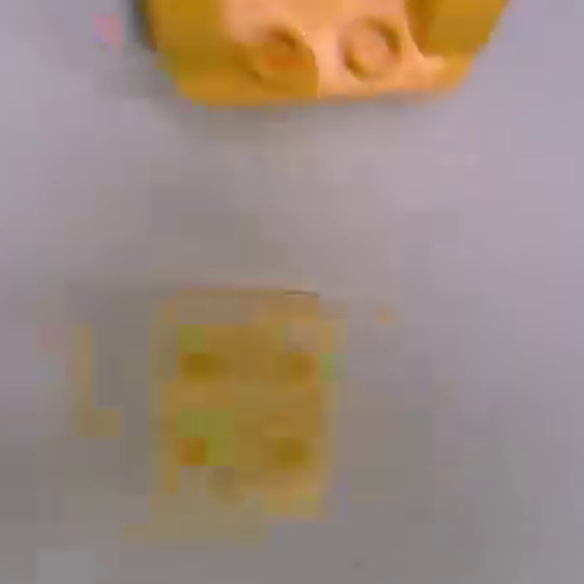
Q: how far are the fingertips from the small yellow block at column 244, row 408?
3.0 centimeters
